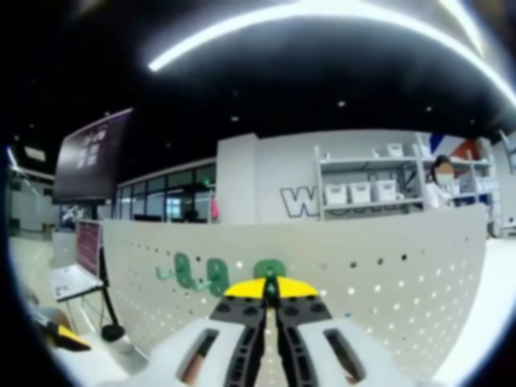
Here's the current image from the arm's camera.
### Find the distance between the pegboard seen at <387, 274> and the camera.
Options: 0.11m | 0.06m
0.11m

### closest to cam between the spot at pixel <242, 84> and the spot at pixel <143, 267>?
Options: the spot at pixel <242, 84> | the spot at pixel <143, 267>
the spot at pixel <143, 267>

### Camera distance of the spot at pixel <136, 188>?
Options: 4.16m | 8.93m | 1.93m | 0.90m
4.16m

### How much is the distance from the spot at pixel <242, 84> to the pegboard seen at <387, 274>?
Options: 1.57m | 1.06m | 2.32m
2.32m

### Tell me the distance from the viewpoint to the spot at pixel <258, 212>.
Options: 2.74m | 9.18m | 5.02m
2.74m

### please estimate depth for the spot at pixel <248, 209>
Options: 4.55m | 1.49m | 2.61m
2.61m

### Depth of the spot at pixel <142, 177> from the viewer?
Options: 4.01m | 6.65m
4.01m

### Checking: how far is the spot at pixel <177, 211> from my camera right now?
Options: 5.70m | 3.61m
3.61m

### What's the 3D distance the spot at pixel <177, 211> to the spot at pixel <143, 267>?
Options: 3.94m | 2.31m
3.94m

